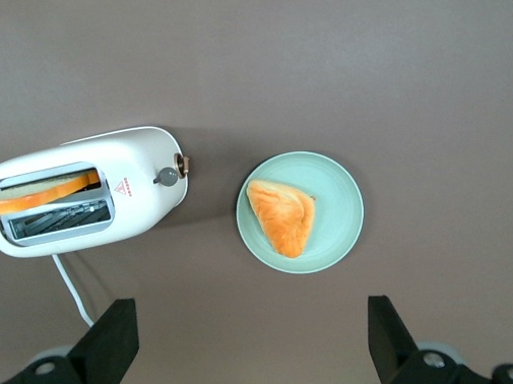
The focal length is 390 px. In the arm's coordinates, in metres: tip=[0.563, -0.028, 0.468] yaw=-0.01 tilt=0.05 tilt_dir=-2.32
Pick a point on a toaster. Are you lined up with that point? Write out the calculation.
Toaster: pixel (135, 166)
Going straight down, the gripper lands at: (285, 144)
Error right in the picture ≈ -0.176 m
Error up in the picture ≈ -0.003 m
Picture right, in the arm's axes = (cos(yaw), sin(yaw)) = (cos(-0.01), sin(-0.01)) = (1.000, -0.010)
Picture up, in the arm's axes = (-sin(yaw), cos(yaw)) = (0.010, 1.000)
Move = error right × picture right + error up × picture up = -0.176 × (1.000, -0.010) + (-0.003) × (0.010, 1.000) = (-0.176, -0.001) m
Target = tip + move = (0.563, -0.028) + (-0.176, -0.001) = (0.387, -0.029) m
Distance to move = √((-0.176)² + (-0.001)²) = 0.176 m
Lined up (within 0.02 m)? 0.176 ≥ 0.02, so no
